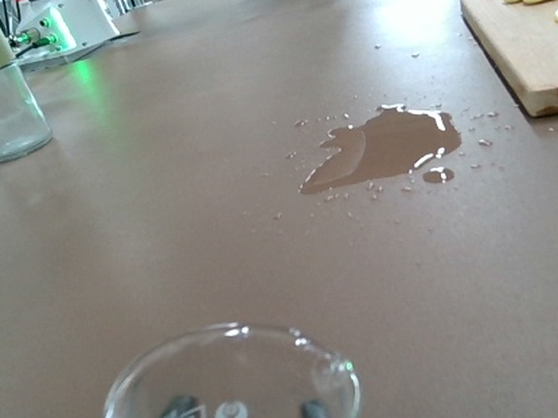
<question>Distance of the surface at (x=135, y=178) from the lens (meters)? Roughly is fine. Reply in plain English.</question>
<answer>The surface at (x=135, y=178) sits 0.40 metres from the camera.</answer>
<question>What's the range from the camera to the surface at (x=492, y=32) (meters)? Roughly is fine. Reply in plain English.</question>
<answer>The depth at the surface at (x=492, y=32) is 0.44 metres.</answer>
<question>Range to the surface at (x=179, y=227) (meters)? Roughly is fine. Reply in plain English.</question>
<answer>The surface at (x=179, y=227) sits 0.31 metres from the camera.</answer>
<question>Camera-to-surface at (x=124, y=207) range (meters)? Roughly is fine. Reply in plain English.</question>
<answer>The picture puts the surface at (x=124, y=207) at a depth of 0.36 metres.</answer>
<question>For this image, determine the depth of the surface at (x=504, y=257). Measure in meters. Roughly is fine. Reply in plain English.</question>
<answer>The surface at (x=504, y=257) is at a depth of 0.22 metres.</answer>
